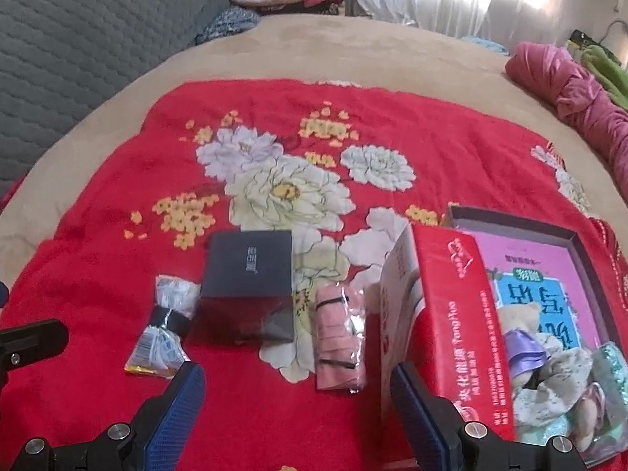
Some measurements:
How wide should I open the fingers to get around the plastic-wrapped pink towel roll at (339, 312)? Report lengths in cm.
Looks like 4 centimeters.
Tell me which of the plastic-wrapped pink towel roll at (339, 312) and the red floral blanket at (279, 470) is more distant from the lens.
I think the plastic-wrapped pink towel roll.
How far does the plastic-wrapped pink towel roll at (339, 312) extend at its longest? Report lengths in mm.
That's around 91 millimeters.
